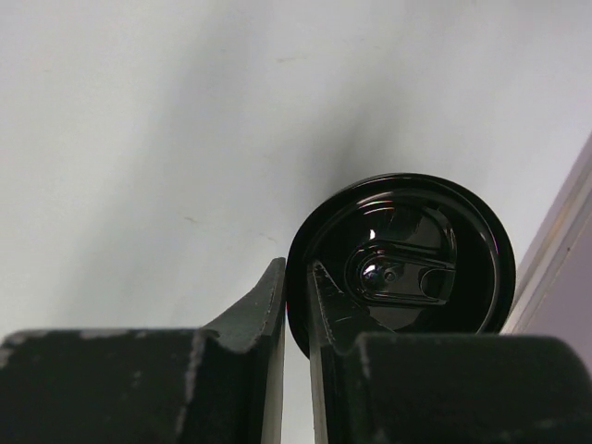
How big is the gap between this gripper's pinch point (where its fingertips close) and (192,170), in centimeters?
15.3

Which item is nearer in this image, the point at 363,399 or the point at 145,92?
the point at 363,399

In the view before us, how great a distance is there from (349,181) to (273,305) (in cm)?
20.2

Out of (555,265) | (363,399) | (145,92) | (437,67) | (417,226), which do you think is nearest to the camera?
(363,399)

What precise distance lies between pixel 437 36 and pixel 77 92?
26.8 centimetres

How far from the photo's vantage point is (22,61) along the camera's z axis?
0.802ft

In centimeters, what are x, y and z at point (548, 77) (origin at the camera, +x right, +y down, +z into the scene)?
(20.1, -11.9, 29.0)

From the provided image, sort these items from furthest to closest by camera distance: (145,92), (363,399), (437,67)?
(437,67) → (145,92) → (363,399)

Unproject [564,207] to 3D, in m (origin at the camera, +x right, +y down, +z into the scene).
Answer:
(0.231, -0.015, 0.313)

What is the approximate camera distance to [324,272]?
124 mm

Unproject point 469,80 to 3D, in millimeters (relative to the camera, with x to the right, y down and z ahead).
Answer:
(133, -113, 282)

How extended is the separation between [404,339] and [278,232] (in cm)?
25.0

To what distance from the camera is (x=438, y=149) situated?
28.8 cm

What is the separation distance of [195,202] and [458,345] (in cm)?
25.8

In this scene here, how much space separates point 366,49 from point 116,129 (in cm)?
19.3

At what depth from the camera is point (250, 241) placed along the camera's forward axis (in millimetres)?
282

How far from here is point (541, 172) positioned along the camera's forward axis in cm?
30.2

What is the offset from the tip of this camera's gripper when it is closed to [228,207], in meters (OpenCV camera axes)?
(-0.054, -0.030, 0.126)

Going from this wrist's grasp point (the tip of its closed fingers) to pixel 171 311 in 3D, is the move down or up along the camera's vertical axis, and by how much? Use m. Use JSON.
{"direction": "down", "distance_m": 0.051}

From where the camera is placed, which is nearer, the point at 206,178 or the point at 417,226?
the point at 417,226

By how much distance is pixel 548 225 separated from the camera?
1.027ft

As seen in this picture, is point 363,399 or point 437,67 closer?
point 363,399

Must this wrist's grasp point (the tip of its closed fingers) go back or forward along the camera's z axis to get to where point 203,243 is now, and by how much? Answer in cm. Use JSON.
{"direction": "forward", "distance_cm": 12.8}

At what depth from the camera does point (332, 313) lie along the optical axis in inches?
3.49

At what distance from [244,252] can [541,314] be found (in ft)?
0.904

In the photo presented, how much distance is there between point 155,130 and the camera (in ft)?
0.856

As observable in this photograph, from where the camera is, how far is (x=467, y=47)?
27.8 centimetres
